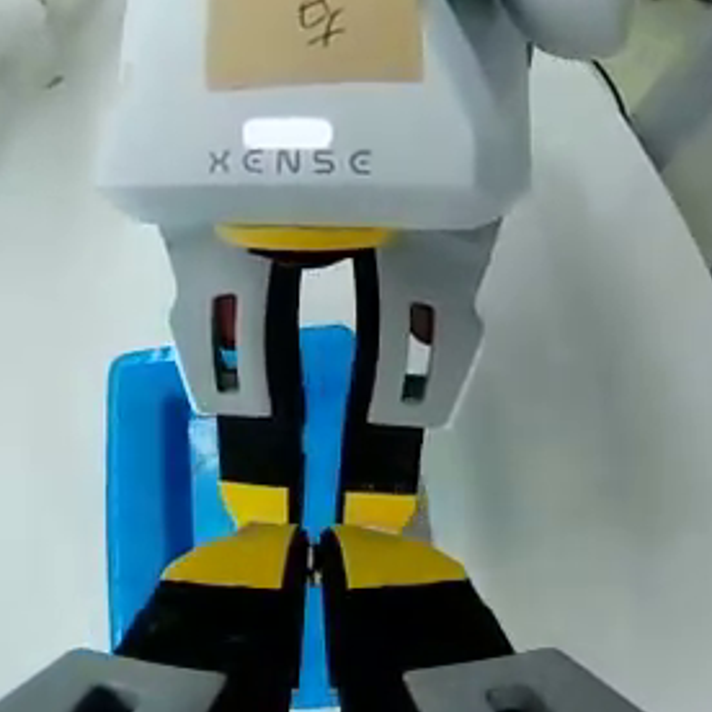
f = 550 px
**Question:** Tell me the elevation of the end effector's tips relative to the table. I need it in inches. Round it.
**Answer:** 6 inches.

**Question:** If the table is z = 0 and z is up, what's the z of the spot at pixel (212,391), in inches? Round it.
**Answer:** 6 inches.

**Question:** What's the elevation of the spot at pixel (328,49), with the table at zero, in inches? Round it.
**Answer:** 9 inches.

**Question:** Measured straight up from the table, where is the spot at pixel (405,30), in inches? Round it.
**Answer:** 9 inches.

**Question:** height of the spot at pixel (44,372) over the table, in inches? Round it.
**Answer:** 0 inches.

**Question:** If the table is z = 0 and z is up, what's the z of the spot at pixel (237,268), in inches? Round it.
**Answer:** 7 inches.

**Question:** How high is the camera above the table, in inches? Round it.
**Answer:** 11 inches.

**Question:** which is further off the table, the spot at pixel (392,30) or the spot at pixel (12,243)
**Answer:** The spot at pixel (392,30).

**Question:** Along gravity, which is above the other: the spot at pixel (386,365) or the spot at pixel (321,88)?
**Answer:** The spot at pixel (321,88).

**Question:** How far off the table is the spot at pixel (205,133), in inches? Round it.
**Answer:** 9 inches.

